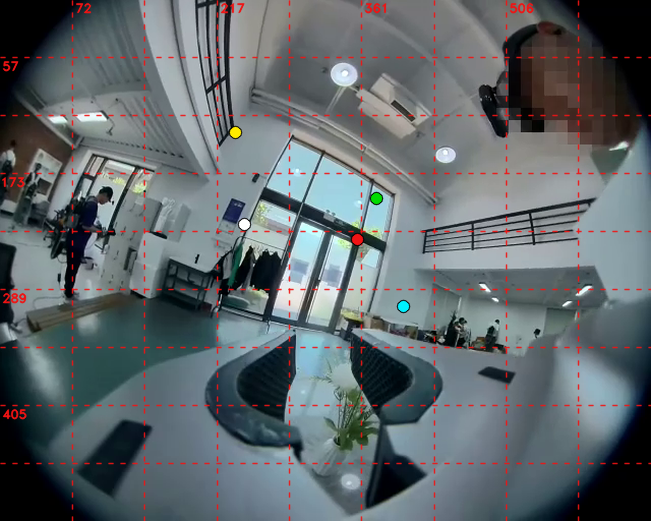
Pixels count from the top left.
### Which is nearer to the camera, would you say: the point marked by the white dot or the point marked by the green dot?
The nearer one is the point marked by the white dot.

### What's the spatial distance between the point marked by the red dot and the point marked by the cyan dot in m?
Roughly 2.40 meters in a straight line.

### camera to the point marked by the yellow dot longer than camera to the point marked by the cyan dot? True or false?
false

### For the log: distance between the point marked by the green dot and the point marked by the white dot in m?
It comes to 3.72 meters.

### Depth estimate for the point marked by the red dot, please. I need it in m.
Maybe 3.95 meters.

